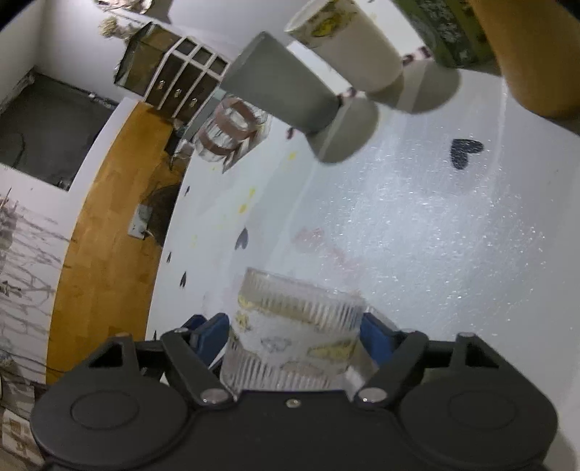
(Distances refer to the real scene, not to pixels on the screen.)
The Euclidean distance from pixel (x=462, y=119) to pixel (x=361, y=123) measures 99 mm.
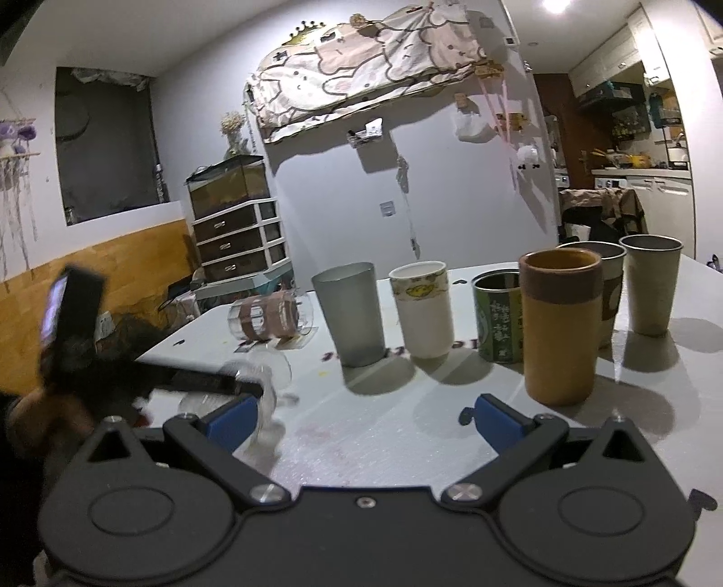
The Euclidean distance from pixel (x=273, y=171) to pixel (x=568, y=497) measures 1498 mm.
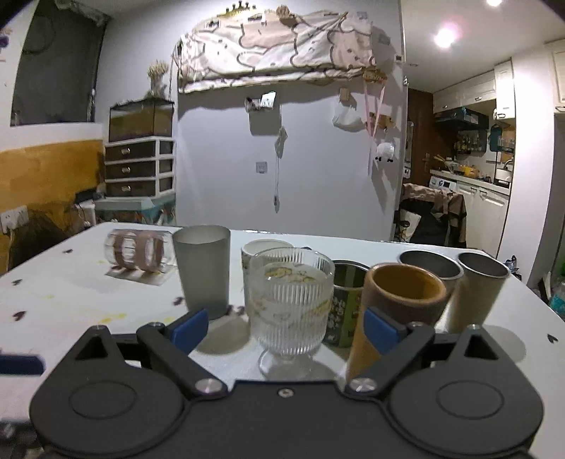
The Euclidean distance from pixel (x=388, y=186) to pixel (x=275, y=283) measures 1136 mm.
